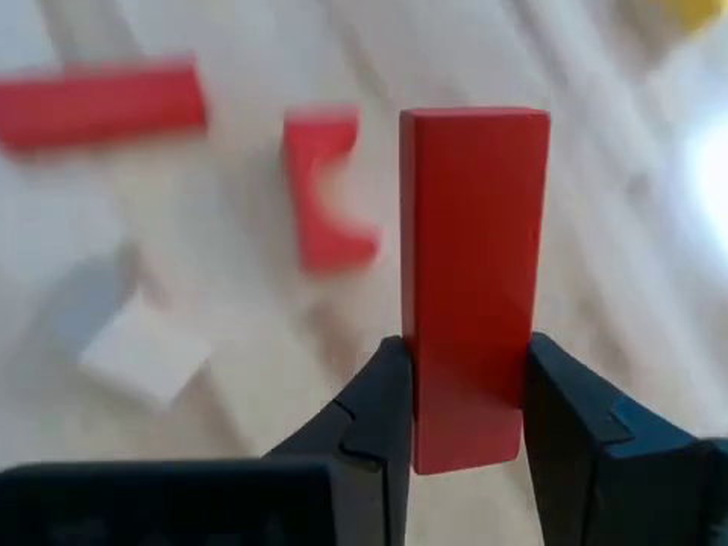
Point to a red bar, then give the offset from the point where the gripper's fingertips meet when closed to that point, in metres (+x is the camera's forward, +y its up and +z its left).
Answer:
[473, 260], offset (-0.021, 0.021, 0.002)

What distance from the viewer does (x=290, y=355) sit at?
210mm

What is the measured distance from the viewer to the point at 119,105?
20.0 centimetres

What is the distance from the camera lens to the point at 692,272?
257 mm

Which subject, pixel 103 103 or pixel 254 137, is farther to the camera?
pixel 254 137

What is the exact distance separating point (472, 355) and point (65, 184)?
0.19 meters

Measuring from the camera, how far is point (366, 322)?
0.718ft

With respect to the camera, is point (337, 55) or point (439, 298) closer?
point (439, 298)

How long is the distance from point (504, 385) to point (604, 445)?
36mm

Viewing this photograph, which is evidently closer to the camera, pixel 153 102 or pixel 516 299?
pixel 516 299

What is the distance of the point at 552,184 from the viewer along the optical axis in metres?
0.25

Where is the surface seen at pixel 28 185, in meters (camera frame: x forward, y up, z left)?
(0.204, 0.034, 0.129)

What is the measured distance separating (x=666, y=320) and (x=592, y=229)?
6.4 cm

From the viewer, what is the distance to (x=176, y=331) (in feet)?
0.67

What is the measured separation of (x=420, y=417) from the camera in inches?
3.74

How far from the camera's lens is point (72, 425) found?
0.19 meters

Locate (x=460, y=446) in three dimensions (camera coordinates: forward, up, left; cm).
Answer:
(9.8, -3.5, -2.0)
